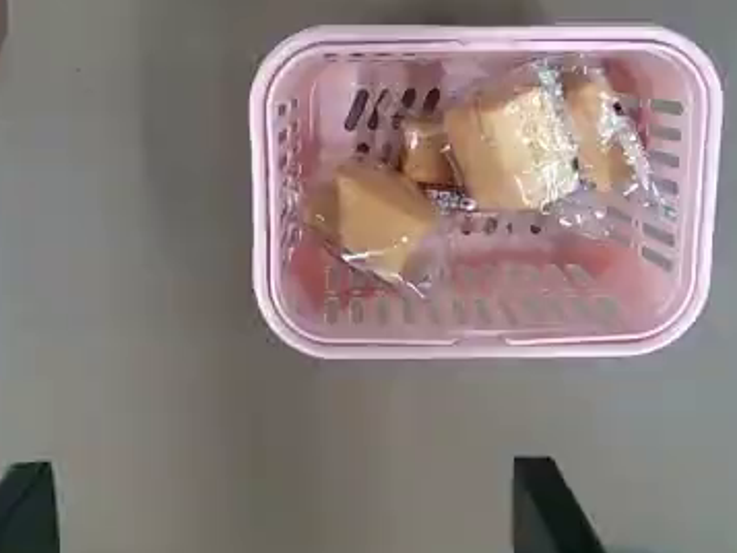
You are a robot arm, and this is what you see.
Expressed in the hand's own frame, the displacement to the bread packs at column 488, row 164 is 10.7cm to the right, 2.6cm up and 37.2cm forward.
